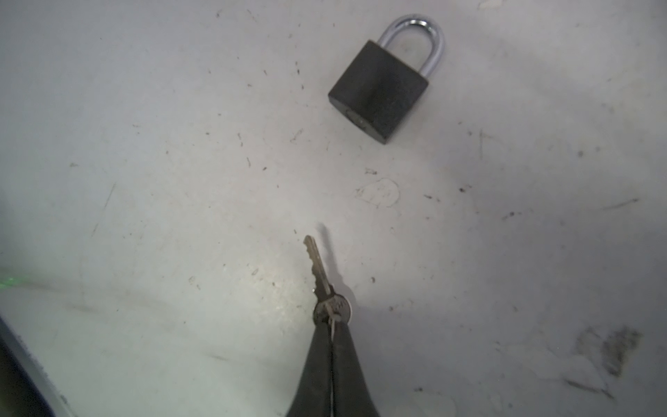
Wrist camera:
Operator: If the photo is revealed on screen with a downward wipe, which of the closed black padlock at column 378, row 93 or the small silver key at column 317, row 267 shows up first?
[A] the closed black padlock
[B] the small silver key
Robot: [A] the closed black padlock
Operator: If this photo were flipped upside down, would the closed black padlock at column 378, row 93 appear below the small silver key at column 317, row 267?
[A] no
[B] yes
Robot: [B] yes
